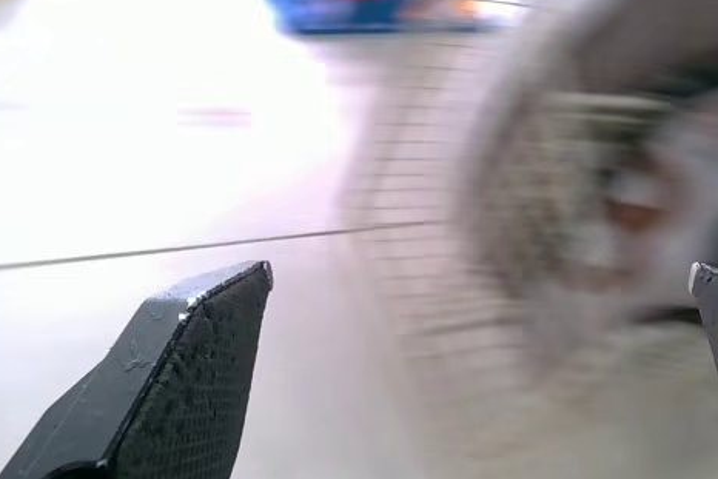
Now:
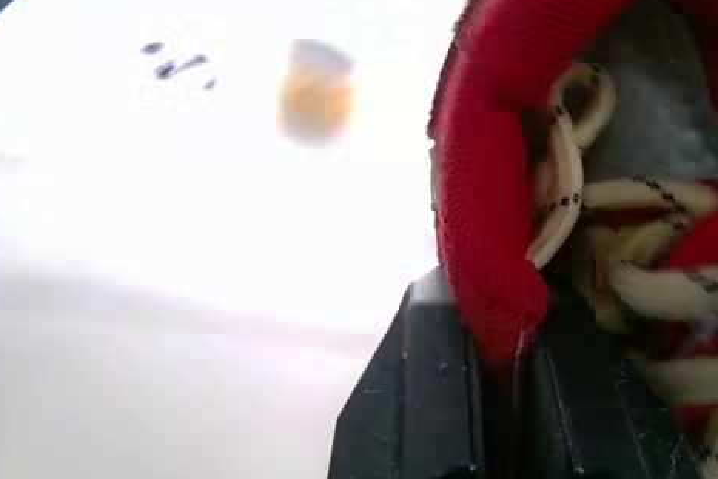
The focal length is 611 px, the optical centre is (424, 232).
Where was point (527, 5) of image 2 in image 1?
moved
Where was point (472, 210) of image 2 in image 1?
moved
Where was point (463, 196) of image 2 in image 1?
moved
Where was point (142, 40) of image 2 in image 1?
out of view
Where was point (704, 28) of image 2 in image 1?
moved
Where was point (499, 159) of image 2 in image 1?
moved
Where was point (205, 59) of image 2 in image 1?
out of view
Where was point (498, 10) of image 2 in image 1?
moved
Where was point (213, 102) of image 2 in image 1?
out of view
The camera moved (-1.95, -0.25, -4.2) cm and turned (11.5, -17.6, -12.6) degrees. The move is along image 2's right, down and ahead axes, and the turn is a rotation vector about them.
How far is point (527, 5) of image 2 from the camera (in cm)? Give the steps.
Match in image 1: it moved, so can't triangulate
Depth: about 6.4 cm
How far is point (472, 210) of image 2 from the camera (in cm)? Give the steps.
Match in image 1: it moved, so can't triangulate
Depth: about 6.9 cm
